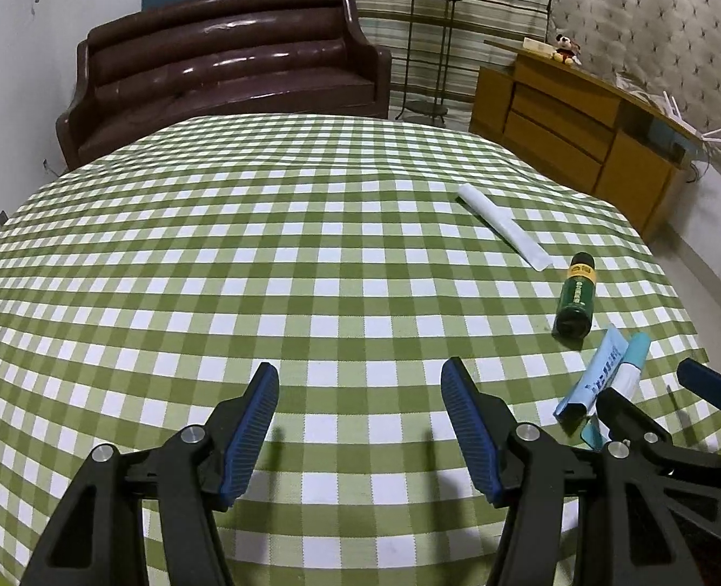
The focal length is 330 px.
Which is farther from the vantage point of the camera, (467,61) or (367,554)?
(467,61)

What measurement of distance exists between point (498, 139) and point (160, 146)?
186.6 centimetres

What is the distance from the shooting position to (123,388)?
0.137 meters

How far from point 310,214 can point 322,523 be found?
0.656 feet

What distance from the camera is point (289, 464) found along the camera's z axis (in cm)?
12.4

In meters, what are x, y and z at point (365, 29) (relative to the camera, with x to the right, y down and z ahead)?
(0.034, -1.750, 1.700)

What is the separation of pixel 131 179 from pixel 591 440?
0.446 meters

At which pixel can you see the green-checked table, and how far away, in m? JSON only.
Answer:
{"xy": [225, 269], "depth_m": 0.198}

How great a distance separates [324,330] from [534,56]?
1769 millimetres

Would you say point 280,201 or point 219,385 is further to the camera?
point 280,201

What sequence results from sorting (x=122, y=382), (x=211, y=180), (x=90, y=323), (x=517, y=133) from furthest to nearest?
(x=517, y=133)
(x=211, y=180)
(x=90, y=323)
(x=122, y=382)

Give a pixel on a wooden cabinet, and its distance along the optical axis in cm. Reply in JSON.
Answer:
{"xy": [576, 128], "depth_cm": 118.9}

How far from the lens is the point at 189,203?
0.249m

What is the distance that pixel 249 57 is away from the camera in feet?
4.869

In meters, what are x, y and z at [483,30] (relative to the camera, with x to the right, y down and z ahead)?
(0.794, -1.674, 1.518)

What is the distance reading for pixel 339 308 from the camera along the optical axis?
0.182 m

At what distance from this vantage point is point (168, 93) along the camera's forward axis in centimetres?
136.9

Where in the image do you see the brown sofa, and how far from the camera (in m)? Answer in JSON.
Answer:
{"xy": [225, 58], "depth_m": 1.450}

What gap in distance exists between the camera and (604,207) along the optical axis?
287 mm

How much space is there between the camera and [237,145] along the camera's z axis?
364 mm
